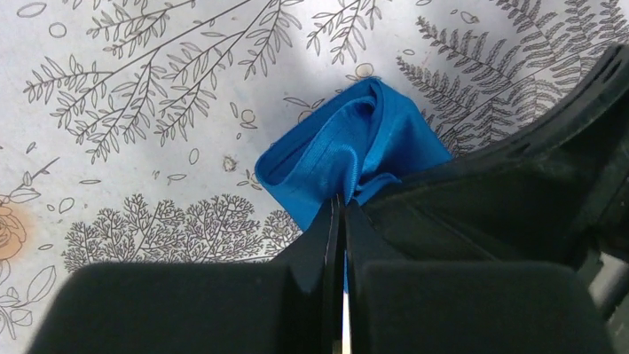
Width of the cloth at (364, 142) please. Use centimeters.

Roughly 4.3 cm

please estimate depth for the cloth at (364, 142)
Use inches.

Roughly 5.9 in

